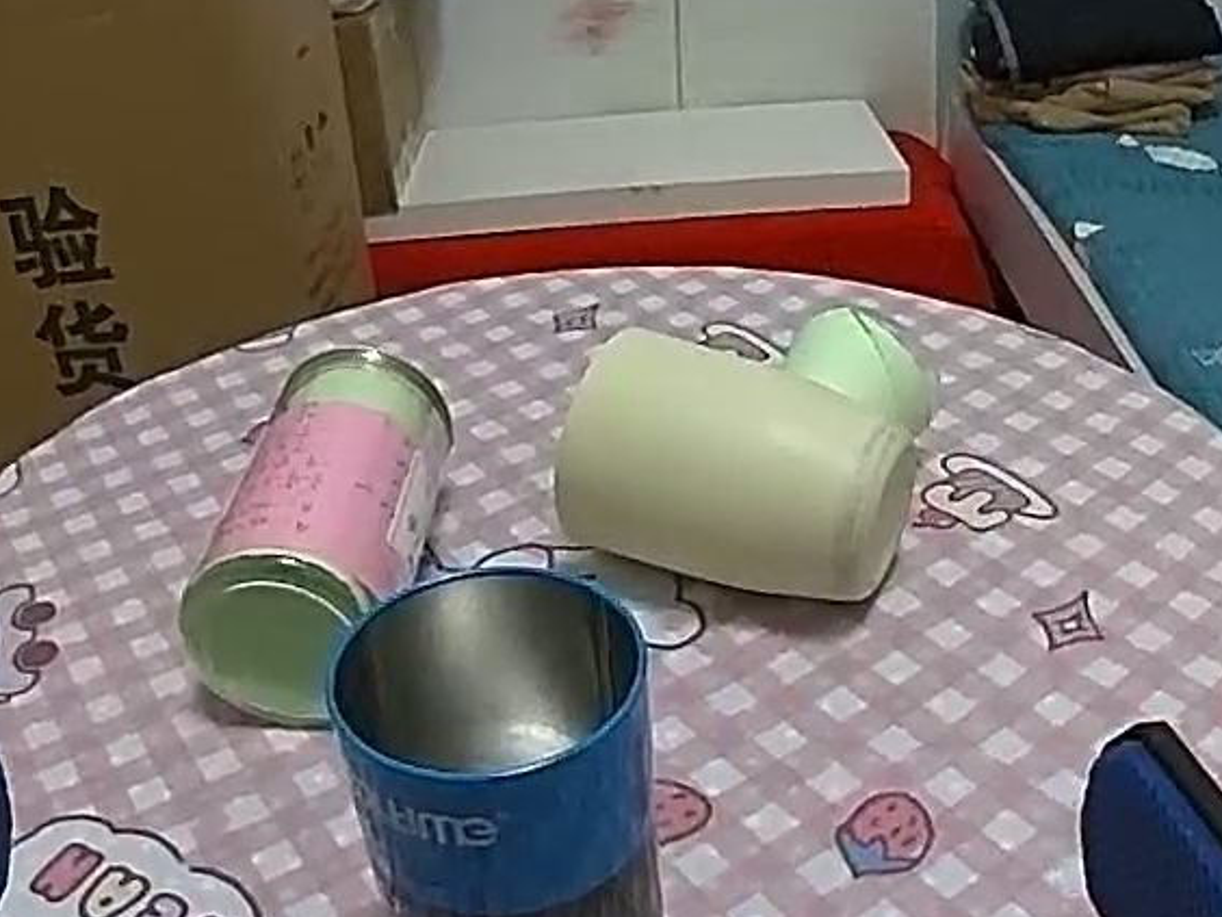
Input: Considering only the cream cup at (739, 473) and the blue cup at (512, 827), is the cream cup at (739, 473) in the background or the foreground?
Output: the background
Input: If the cream cup at (739, 473) were moved slightly rightward in the frame, would it get farther from the blue cup at (512, 827) in the image?
Output: yes
Input: If the cream cup at (739, 473) were pushed straight away from the blue cup at (512, 827), which way would it move from the camera's view, right or left?
Output: right
Input: I want a half-size crop that excludes the part of the cardboard box at (100, 163). Which half do I discard, left or right?
Output: left
